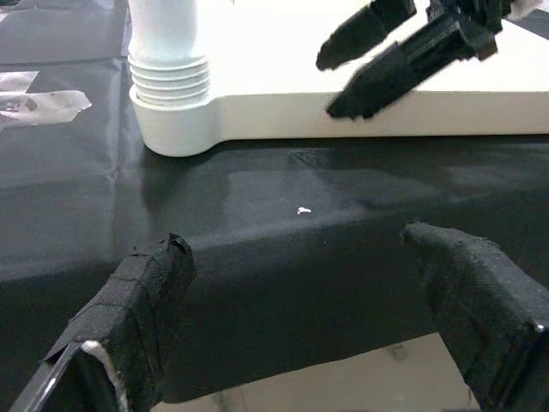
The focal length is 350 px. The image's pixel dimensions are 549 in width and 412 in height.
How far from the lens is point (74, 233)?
0.599ft

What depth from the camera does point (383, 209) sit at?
0.21 meters

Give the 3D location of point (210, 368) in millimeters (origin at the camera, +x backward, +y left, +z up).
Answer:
(-216, 41, -100)

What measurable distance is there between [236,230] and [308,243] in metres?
0.04

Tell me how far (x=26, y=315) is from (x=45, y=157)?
111 mm

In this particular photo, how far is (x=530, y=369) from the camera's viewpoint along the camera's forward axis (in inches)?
2.39

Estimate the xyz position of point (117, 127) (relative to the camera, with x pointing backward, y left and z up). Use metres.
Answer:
(-0.262, 0.120, 0.061)

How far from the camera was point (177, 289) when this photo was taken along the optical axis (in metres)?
0.09

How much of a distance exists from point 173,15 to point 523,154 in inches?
10.00

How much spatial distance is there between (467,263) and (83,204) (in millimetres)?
196

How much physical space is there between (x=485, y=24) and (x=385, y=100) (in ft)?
0.18

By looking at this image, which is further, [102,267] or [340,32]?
[340,32]

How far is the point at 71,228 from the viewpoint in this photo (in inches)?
7.26

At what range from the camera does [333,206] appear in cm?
20.7

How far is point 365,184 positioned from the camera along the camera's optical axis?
223 mm

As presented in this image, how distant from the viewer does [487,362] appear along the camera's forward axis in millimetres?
68

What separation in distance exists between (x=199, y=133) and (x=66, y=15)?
378 mm

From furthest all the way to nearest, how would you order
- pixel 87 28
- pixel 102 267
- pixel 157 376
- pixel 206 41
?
pixel 87 28 → pixel 206 41 → pixel 102 267 → pixel 157 376

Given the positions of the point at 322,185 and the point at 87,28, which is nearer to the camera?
the point at 322,185

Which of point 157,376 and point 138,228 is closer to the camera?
point 157,376

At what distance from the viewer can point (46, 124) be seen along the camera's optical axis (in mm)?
259

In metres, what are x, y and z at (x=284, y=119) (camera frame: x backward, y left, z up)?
(-0.243, -0.006, 0.061)

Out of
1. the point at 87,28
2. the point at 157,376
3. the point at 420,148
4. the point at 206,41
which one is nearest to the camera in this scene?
the point at 157,376
